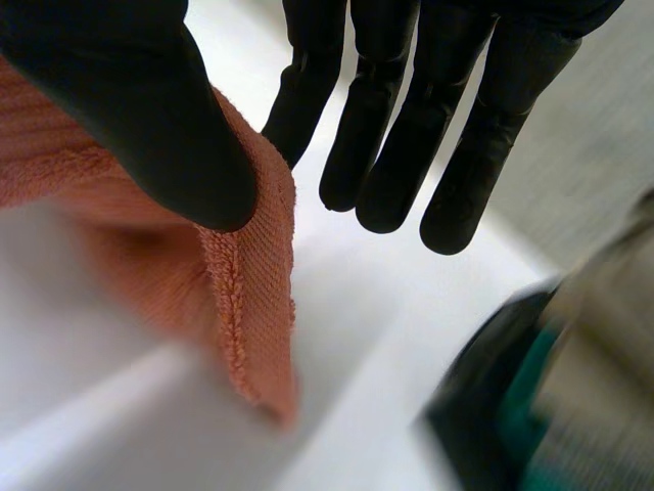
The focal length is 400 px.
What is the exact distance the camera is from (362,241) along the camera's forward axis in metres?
0.37

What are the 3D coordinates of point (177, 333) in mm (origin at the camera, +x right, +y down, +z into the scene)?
(-77, 48, 211)

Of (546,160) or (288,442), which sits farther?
(546,160)

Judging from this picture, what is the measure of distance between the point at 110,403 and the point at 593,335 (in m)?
0.21

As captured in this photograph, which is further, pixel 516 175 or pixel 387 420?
pixel 516 175

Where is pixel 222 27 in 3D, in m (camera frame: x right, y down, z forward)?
(-0.146, -0.309, 0.575)

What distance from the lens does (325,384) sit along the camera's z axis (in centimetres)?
24.1

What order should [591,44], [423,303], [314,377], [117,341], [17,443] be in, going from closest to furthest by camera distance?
[17,443], [117,341], [314,377], [423,303], [591,44]

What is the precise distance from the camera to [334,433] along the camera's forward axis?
0.729 ft

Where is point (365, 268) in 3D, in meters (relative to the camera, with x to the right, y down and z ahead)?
(0.036, 0.022, 0.343)

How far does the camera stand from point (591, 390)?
0.16 m

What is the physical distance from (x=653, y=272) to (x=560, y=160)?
1.528 ft

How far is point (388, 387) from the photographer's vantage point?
0.869ft

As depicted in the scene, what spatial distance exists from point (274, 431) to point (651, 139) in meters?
0.54

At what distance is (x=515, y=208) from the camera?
57.5 cm

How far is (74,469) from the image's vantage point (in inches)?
6.07

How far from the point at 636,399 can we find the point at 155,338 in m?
0.21

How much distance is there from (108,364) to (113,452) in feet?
0.13

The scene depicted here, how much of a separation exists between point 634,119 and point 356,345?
0.46 m

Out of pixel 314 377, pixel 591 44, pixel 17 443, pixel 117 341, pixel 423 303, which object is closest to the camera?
pixel 17 443

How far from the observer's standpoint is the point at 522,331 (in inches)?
12.15

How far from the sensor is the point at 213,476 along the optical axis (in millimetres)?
177

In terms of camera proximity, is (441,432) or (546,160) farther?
(546,160)
